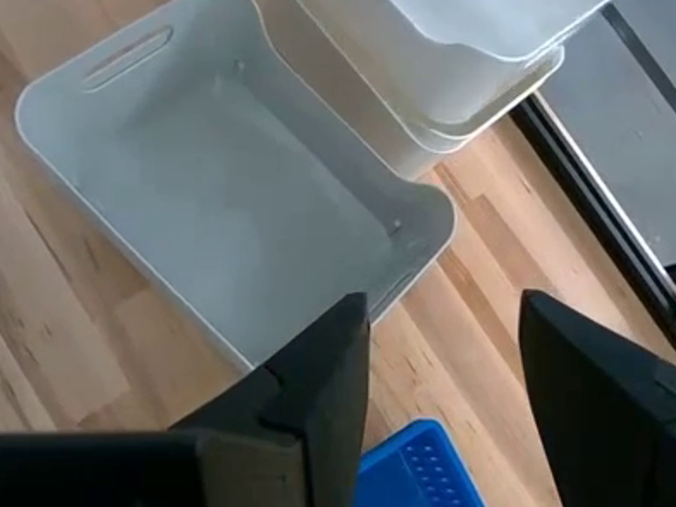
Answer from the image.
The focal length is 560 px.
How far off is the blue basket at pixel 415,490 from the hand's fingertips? 305 mm
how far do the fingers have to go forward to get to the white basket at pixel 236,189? 288 mm
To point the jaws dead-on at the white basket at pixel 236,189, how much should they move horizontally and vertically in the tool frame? Left: 124 mm, then down: 65 mm
